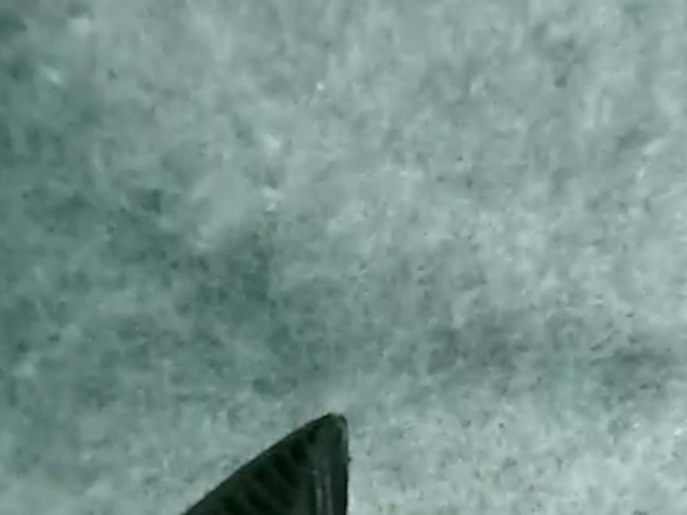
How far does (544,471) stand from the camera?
13.2 centimetres

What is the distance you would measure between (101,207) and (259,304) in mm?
32

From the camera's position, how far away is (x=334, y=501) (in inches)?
4.34

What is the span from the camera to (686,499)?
0.429 ft

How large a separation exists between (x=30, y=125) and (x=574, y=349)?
103 mm

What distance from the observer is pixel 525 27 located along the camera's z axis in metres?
0.12

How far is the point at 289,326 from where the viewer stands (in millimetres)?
131

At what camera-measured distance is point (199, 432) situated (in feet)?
0.45

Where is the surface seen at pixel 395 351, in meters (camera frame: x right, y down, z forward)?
(0.010, 0.017, 0.130)

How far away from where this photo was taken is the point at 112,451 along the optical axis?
139 millimetres

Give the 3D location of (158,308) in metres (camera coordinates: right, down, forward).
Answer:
(-0.033, 0.009, 0.132)

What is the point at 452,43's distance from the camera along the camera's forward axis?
120 millimetres

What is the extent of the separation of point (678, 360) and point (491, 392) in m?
0.04

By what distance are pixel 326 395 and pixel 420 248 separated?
0.108ft

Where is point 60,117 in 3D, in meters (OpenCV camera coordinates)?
(-0.047, -0.023, 0.128)

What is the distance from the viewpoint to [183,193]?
12.8 centimetres

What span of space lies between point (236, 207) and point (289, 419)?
41 millimetres
